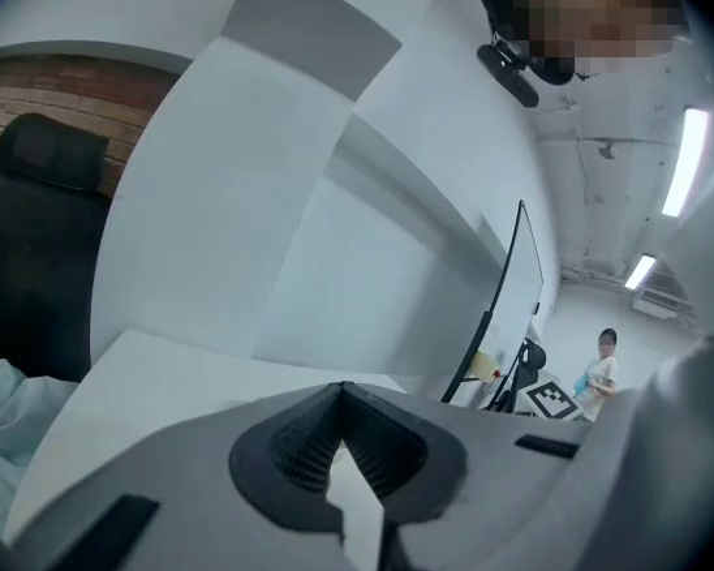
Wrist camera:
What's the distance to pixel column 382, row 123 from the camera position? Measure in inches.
Around 19.4 in

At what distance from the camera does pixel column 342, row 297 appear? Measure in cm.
Around 73.0 cm

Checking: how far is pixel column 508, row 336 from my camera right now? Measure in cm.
Around 111.9 cm

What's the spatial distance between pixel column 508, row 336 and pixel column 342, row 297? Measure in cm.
Around 116.2 cm

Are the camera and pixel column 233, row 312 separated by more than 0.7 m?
No

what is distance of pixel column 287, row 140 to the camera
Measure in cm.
Around 35.9 cm

